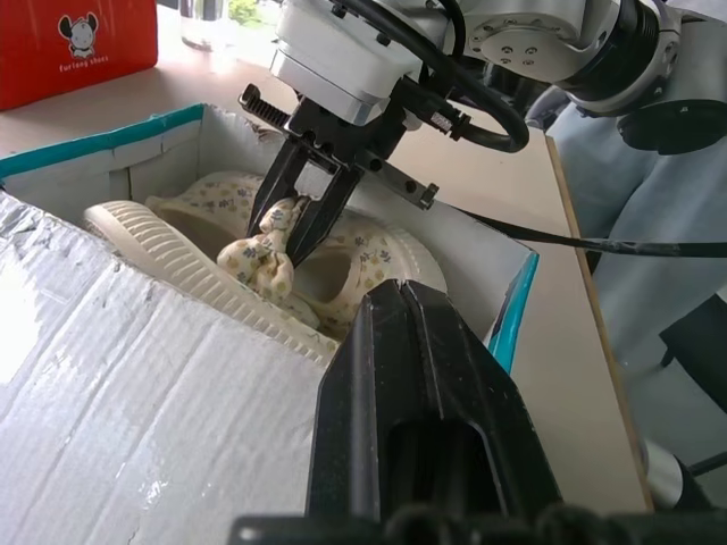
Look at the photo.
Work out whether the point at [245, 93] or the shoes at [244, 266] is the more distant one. point at [245, 93]
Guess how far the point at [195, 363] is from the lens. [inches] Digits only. 5.2
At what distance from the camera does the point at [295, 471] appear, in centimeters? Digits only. 12.0
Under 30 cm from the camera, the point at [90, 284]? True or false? true
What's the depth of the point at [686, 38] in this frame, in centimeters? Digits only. 26.2
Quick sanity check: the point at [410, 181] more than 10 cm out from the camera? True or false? true
